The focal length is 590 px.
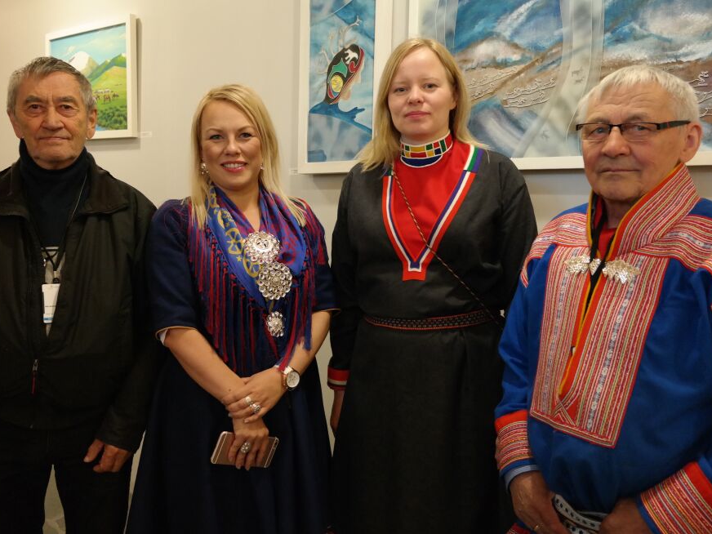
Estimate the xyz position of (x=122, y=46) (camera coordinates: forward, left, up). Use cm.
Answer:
(298, 118, 111)

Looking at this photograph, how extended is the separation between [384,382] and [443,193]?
53cm

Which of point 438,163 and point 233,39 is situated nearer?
point 438,163

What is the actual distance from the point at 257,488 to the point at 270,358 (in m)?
0.35

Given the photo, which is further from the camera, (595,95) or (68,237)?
(68,237)

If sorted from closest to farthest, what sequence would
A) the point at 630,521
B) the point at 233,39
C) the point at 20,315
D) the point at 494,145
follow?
the point at 630,521, the point at 20,315, the point at 494,145, the point at 233,39

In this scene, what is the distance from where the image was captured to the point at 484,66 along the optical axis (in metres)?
1.97

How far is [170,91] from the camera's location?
2862mm

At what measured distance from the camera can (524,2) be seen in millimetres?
1882

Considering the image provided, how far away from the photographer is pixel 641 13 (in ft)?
5.54

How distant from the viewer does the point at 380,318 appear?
1.62m

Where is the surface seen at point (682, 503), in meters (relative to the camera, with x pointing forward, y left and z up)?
(1.05, -0.57, -0.41)

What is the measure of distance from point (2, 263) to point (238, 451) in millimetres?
802

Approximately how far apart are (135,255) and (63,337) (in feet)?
0.96

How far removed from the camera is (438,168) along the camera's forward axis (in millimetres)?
1624

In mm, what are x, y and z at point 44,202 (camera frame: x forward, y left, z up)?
(1642, 869, 179)

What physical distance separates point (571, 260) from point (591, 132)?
261mm

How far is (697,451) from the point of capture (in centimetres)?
108

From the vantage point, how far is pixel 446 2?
2037mm

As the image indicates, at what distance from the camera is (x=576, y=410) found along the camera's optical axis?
115 cm

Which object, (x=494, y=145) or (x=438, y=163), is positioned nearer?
(x=438, y=163)

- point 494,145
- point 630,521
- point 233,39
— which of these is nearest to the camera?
point 630,521

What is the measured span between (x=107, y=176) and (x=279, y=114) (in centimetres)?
95
